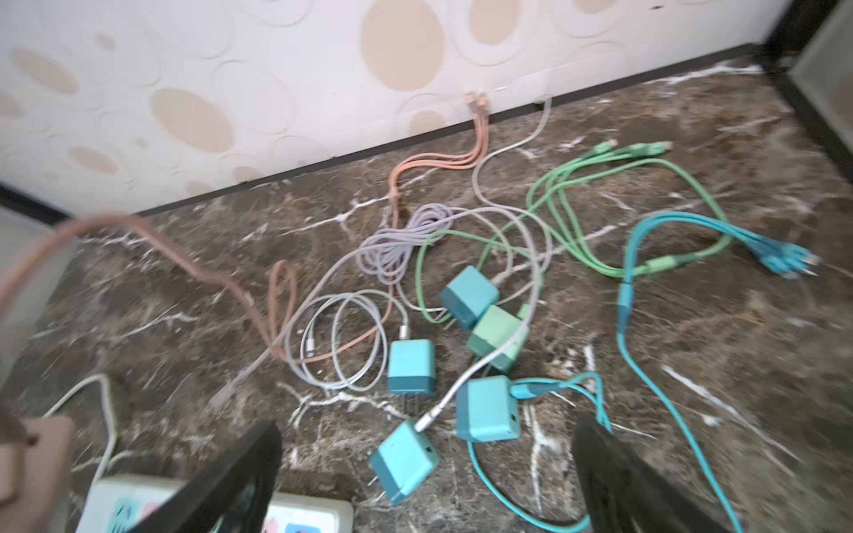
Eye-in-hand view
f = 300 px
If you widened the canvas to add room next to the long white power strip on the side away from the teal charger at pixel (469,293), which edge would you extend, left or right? Left.
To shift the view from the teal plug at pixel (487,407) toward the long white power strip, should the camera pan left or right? Left.
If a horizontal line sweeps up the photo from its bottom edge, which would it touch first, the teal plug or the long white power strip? The long white power strip.
